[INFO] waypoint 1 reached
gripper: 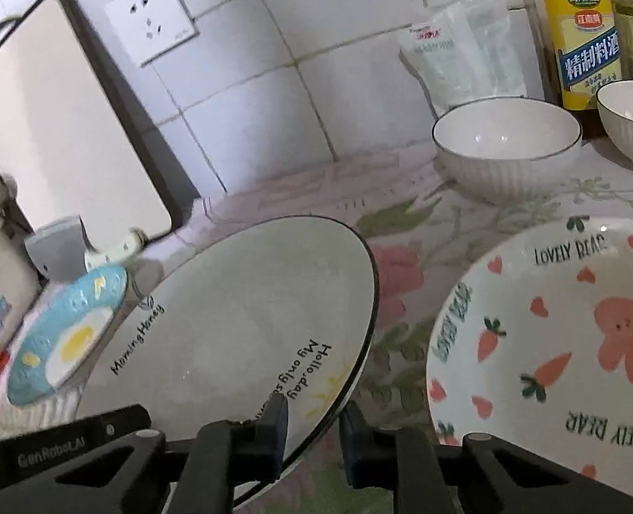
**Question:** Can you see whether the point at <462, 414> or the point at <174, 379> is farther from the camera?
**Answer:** the point at <174, 379>

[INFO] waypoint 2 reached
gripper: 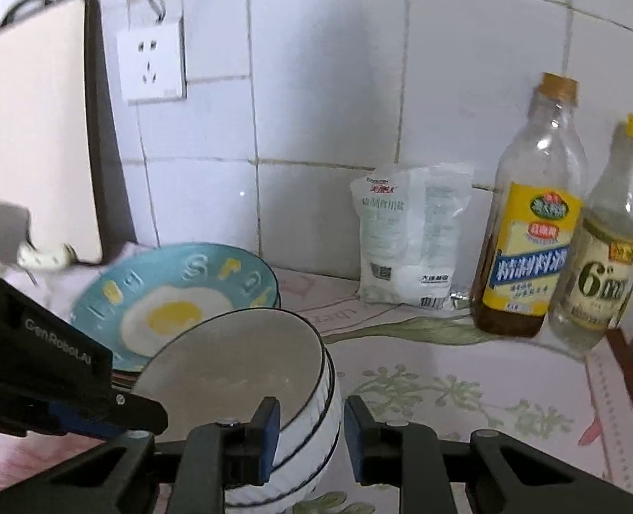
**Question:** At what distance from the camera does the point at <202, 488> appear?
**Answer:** 62 mm

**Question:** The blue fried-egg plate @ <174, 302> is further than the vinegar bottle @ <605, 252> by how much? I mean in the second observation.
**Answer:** 75 mm

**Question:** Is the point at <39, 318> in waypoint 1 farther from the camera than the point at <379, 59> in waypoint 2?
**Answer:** yes

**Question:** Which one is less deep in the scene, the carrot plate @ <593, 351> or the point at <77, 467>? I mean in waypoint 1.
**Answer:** the point at <77, 467>

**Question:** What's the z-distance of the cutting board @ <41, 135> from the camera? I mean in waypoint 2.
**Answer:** 449 mm

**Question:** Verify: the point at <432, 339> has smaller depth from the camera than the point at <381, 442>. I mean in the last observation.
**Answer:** no

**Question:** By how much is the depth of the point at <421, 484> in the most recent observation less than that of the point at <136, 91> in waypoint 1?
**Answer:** 380 mm

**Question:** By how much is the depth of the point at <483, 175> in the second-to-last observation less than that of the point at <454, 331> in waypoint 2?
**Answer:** 122 mm

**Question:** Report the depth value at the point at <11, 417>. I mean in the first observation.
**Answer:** 358 mm

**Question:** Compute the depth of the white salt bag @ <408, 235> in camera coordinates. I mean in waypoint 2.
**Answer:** 393 mm

